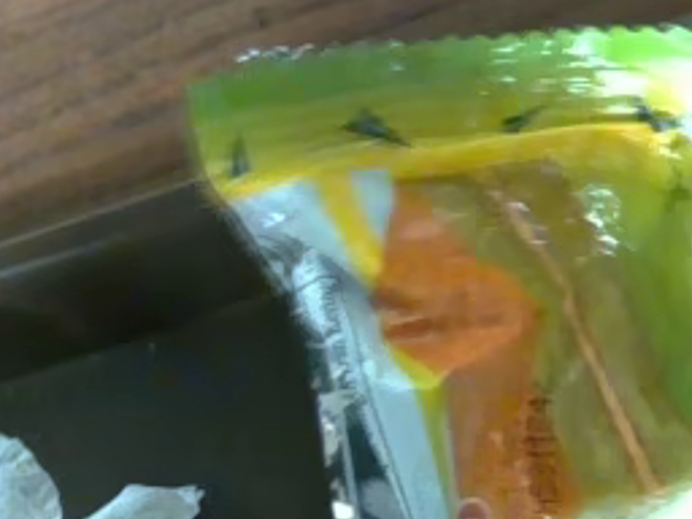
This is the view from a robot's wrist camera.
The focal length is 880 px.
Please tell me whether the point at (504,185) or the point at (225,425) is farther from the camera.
the point at (225,425)

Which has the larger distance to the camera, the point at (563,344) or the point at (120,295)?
the point at (120,295)

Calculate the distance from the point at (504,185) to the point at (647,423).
3.0 cm

